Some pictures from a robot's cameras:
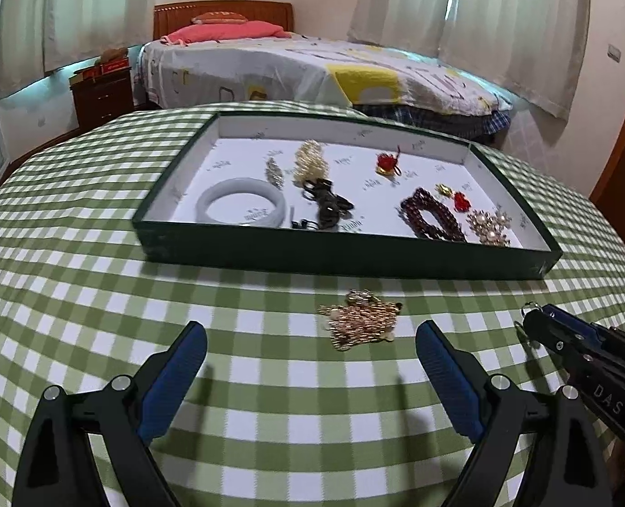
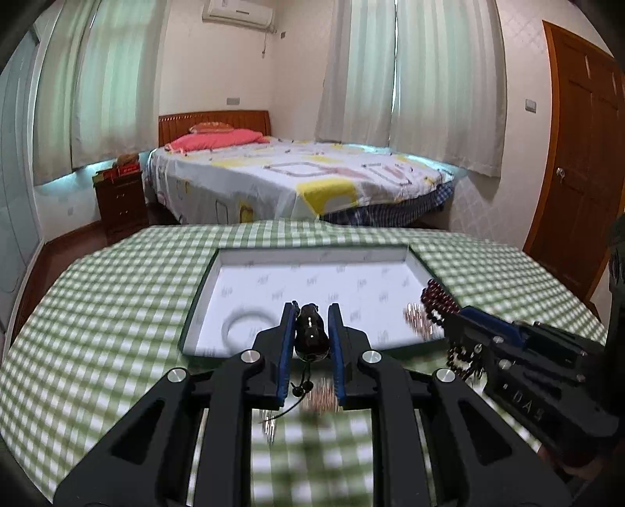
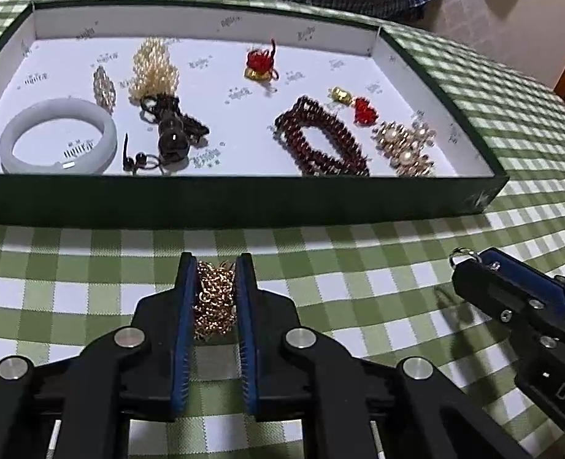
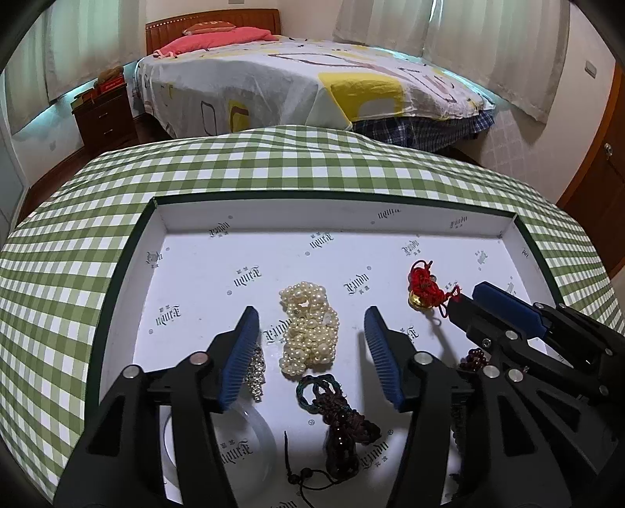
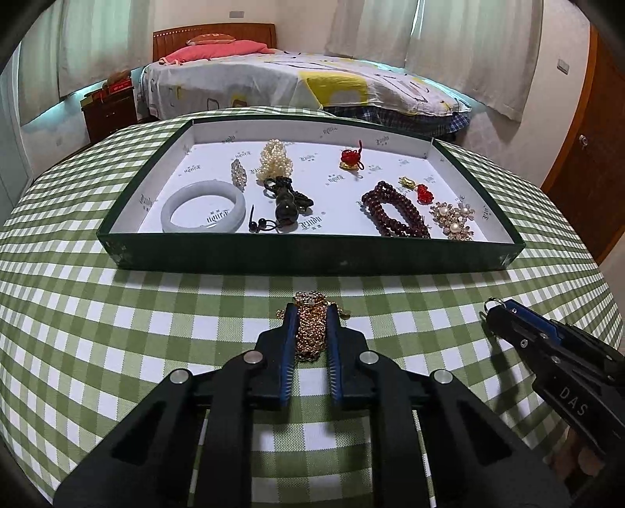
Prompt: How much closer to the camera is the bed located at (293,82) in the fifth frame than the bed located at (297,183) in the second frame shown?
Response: 20.8 centimetres

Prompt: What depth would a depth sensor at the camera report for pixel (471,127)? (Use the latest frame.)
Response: 120.4 centimetres

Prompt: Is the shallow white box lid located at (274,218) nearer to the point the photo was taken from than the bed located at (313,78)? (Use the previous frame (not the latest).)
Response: Yep

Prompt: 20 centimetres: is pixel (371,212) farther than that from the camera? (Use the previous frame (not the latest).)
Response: Nope

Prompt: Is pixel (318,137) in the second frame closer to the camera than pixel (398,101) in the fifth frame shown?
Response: Nope

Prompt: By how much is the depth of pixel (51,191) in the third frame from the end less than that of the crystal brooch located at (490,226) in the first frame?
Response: 8.1 centimetres

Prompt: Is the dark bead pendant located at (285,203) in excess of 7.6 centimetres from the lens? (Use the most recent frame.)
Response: Yep

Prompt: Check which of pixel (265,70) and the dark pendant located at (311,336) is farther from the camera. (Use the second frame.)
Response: Pixel (265,70)

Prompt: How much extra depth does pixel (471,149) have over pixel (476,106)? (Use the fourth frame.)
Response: 43.5 centimetres

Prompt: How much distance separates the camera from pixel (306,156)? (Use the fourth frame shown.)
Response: 23.5 centimetres

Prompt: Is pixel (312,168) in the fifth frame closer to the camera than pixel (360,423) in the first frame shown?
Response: Nope

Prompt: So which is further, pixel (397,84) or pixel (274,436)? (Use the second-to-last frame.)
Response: Pixel (397,84)

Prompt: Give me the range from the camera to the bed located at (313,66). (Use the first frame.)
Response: 45.7 centimetres

